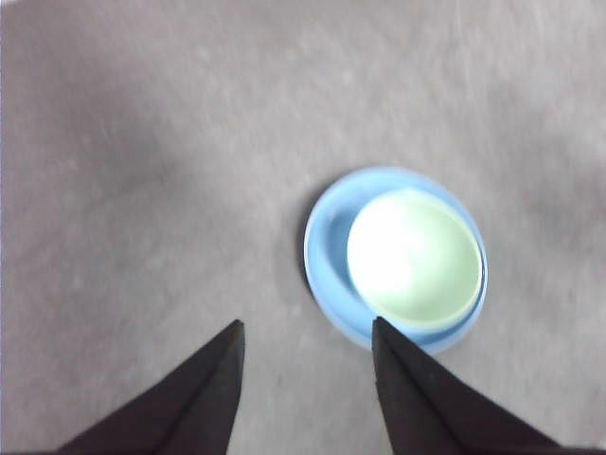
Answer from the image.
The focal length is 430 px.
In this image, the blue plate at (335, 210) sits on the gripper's right.
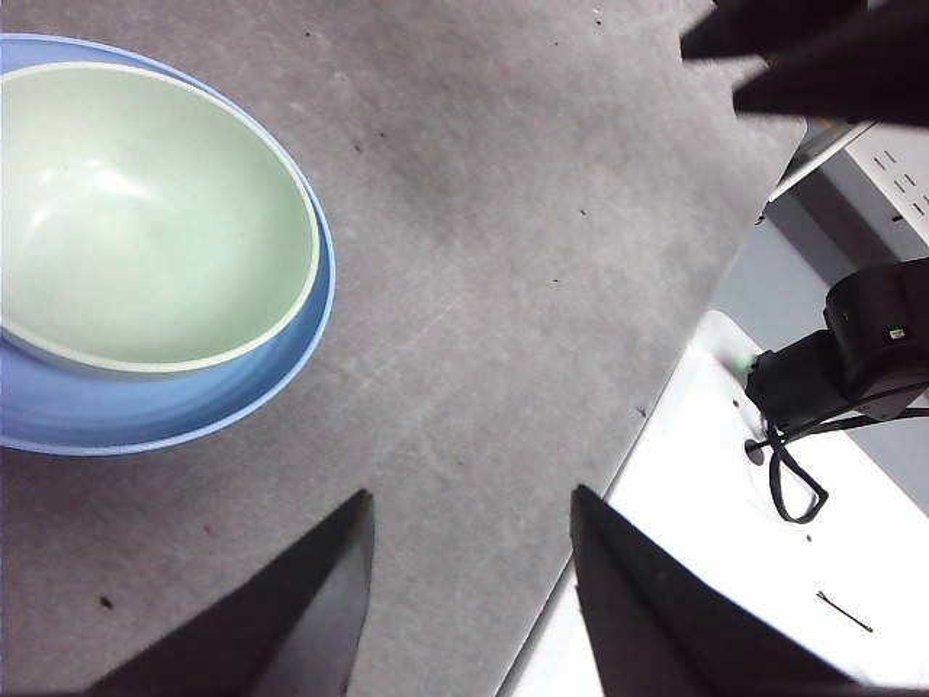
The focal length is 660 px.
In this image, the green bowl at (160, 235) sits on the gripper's left.
